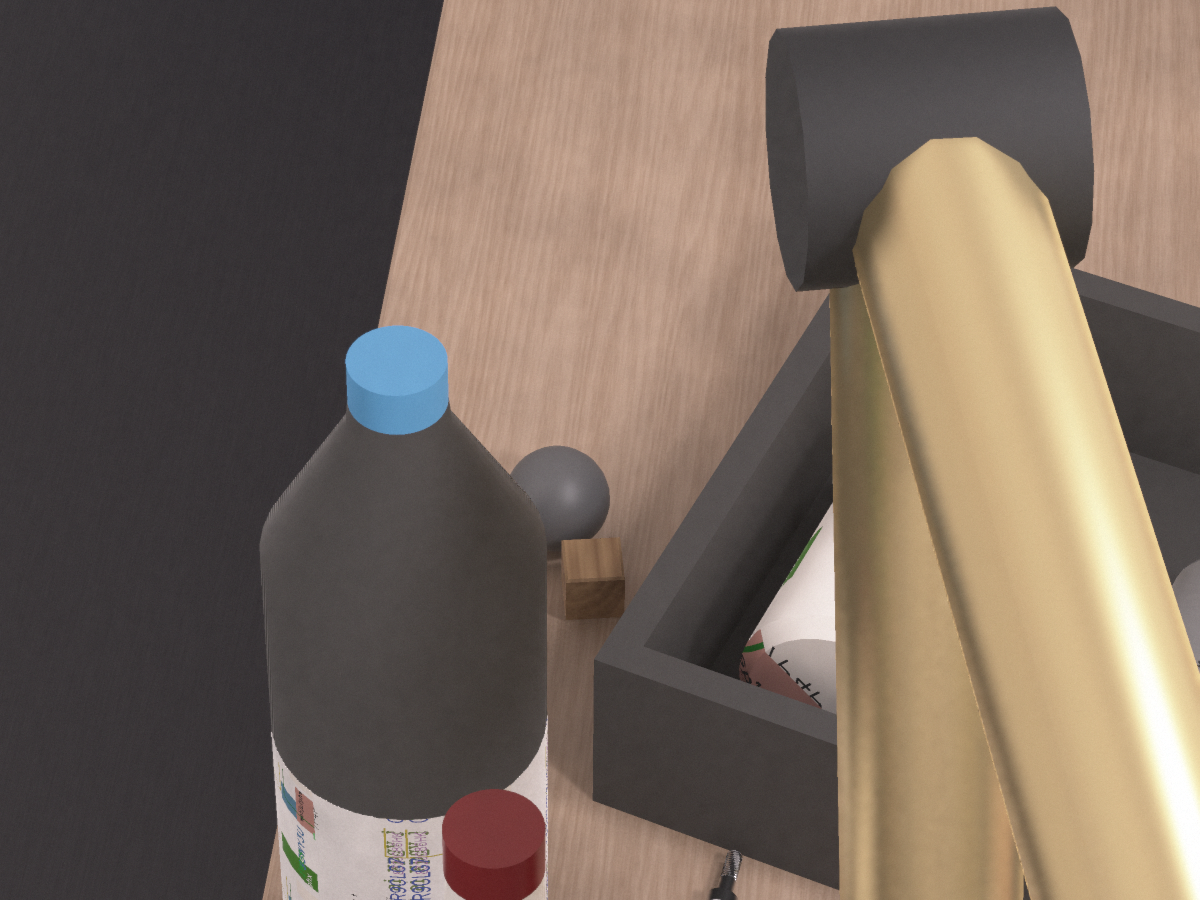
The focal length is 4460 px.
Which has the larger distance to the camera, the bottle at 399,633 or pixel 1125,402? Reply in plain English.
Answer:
Pixel 1125,402.
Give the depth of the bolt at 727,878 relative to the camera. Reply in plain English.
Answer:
I'd say 1.56 metres.
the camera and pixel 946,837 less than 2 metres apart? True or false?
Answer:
True.
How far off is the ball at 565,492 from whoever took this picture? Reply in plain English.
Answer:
1.66 metres from the camera.
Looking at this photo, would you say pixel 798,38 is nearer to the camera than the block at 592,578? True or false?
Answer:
True.
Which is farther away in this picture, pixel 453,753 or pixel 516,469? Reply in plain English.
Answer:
Pixel 516,469 is further away.
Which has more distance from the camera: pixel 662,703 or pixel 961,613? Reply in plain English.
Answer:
pixel 662,703
